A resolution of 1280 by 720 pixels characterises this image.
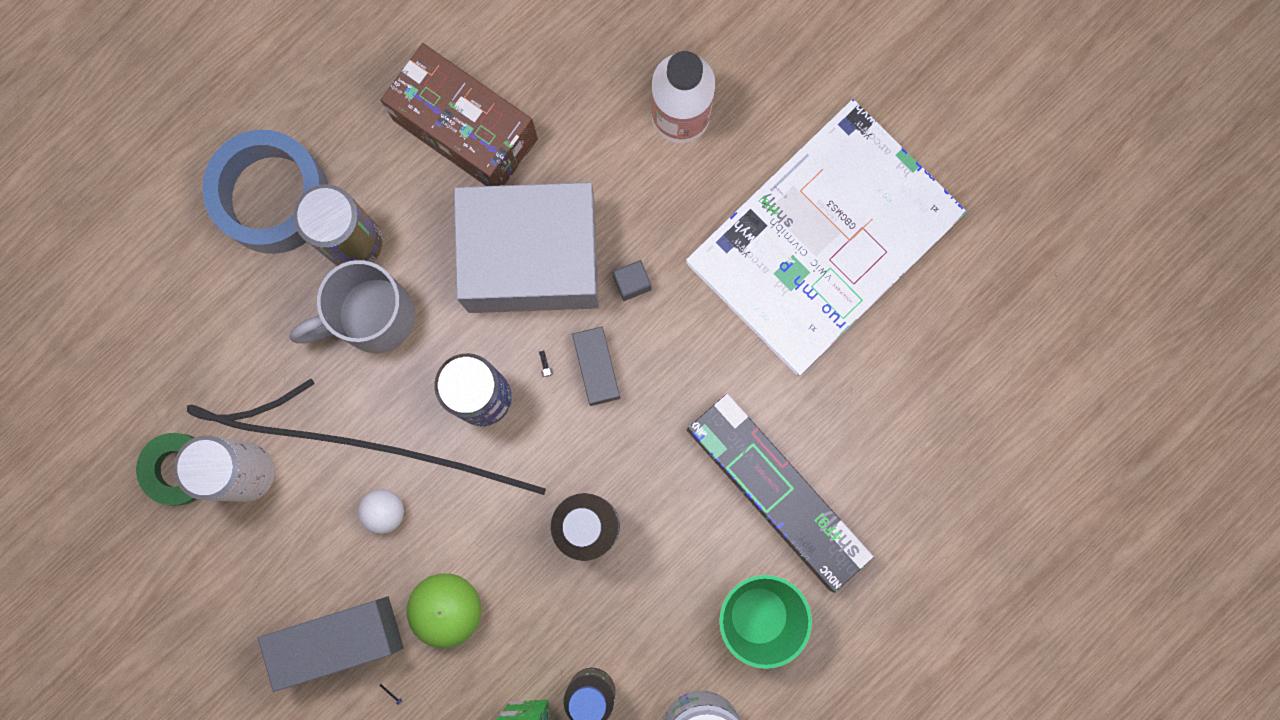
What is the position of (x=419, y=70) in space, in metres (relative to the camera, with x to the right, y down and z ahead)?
(-0.193, -0.253, 1.362)

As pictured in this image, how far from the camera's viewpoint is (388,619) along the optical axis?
135.4 centimetres

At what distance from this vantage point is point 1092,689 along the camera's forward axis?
138.1 centimetres

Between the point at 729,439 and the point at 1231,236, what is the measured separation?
0.499 metres

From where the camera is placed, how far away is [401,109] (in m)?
1.358

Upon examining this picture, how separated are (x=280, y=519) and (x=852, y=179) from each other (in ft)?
1.966

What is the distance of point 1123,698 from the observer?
1381 mm

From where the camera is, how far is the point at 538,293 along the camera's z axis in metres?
1.325

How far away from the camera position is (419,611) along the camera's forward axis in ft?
4.378

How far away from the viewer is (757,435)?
1.365 metres

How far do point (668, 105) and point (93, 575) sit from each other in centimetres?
66.0

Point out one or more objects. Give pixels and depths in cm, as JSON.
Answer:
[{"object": "box", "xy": [460, 117], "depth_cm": 135.7}, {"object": "cup", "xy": [765, 621], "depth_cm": 138.4}]

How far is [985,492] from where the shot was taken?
1.399 m

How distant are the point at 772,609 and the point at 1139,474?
35.2 centimetres

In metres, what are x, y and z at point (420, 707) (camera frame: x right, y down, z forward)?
(-0.195, 0.308, 1.381)
